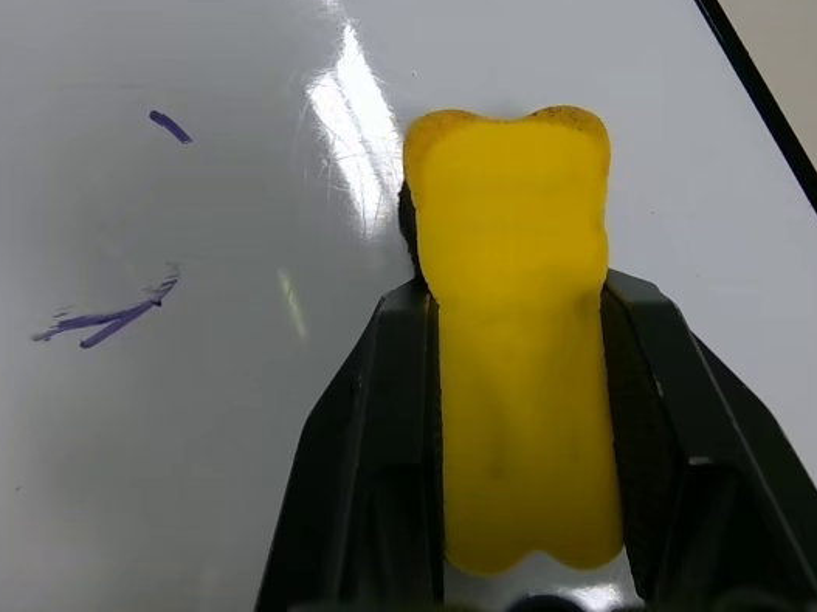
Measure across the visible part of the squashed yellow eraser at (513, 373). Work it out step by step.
Real size ≈ 6.2 cm
Endpoints: (505, 121), (520, 558)
Size in the image = √((520 − 505)² + (558 − 121)²) = 437 px
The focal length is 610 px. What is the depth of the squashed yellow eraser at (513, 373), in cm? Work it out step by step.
Depth = focal length × real size / size in the image = 610 × 6.2 / 437 = 8.7 cm
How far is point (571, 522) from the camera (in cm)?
8.1
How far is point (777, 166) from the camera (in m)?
0.119
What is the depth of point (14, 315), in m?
0.107
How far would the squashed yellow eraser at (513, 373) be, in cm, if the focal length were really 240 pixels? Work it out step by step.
Depth = focal length × real size / size in the image = 240 × 6.2 / 437 = 3.4 cm
